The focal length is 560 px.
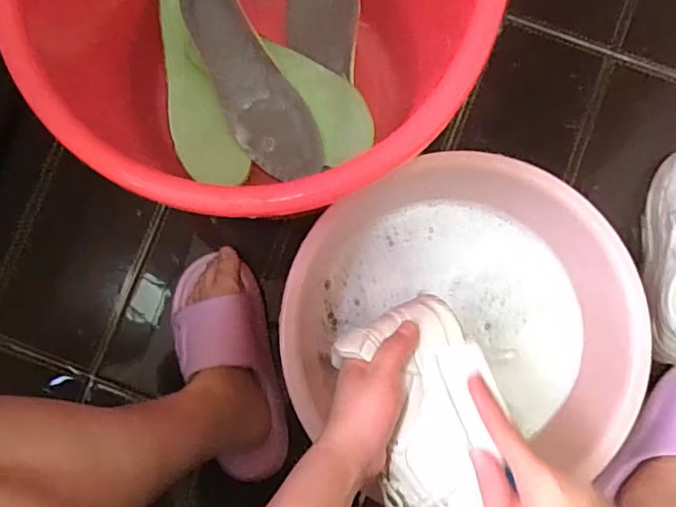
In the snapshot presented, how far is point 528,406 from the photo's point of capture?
604 mm

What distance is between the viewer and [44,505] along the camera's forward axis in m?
0.293

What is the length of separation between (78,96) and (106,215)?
294mm

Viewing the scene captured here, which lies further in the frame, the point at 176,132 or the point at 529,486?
the point at 176,132

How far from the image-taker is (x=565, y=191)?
1.844 feet

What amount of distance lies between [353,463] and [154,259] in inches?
15.51

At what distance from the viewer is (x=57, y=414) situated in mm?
335

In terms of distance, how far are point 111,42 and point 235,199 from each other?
32.4cm

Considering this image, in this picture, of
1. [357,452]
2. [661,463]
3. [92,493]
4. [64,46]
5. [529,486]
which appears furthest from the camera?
[661,463]

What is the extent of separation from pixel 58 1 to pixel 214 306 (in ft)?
1.095

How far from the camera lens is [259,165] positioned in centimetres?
56.7

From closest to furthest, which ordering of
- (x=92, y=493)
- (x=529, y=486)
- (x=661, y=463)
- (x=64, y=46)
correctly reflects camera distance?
(x=92, y=493)
(x=529, y=486)
(x=64, y=46)
(x=661, y=463)

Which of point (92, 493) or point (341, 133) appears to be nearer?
point (92, 493)

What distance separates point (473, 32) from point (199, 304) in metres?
0.379

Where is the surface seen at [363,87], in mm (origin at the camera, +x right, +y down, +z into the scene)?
(29, -194, 660)

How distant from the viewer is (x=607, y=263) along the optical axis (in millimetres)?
562

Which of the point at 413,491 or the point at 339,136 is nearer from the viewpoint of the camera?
the point at 413,491

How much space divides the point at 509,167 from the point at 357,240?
0.574 feet

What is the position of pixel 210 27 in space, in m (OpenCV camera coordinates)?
(-0.125, -0.221, 0.550)

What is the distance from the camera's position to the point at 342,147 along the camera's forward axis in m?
0.560

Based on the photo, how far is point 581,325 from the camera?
2.011ft

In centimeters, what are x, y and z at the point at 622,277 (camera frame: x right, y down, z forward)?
(27.4, 2.4, 55.5)

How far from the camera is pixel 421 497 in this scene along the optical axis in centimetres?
43.8
